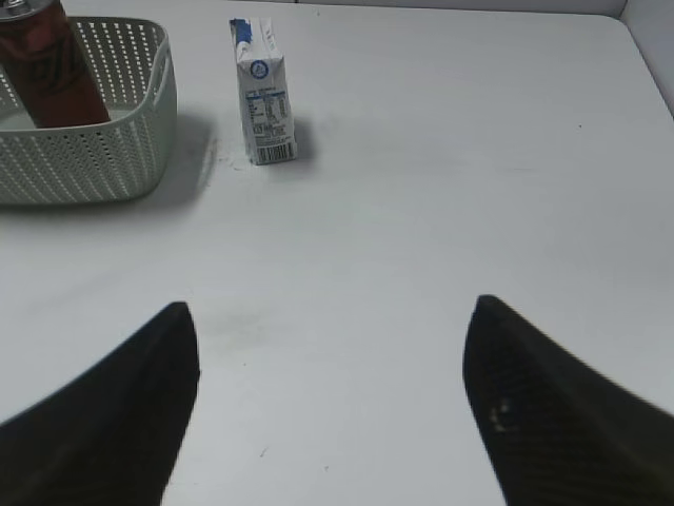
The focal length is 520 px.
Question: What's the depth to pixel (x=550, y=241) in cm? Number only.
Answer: 40.7

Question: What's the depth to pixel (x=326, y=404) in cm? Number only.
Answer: 32.2

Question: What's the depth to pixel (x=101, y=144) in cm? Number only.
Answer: 37.5

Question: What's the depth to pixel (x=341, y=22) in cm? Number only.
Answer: 64.3

